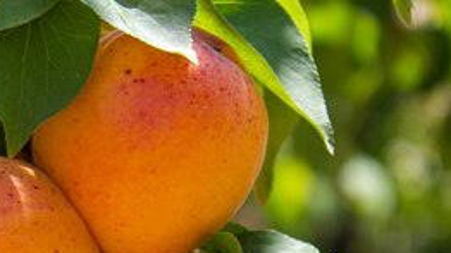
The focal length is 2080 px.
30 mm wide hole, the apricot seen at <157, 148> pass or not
No.

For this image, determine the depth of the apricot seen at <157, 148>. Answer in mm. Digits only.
433

